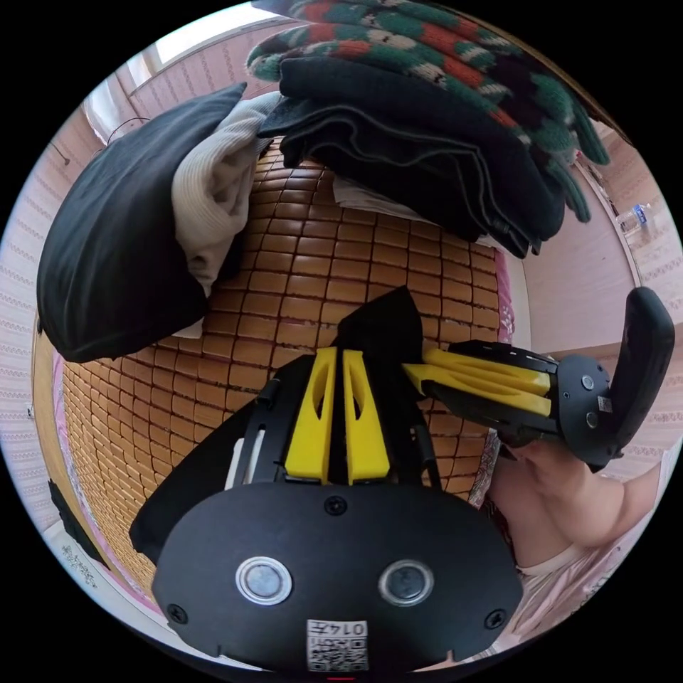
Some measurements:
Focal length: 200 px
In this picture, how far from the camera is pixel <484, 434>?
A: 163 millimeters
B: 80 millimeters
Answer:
A
